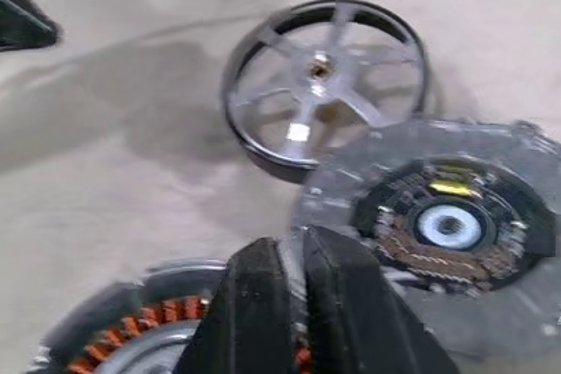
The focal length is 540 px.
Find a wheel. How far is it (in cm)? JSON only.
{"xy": [307, 83], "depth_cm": 20.9}
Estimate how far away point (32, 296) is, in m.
0.20
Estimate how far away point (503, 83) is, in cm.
22.3
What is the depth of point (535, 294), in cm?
13.1
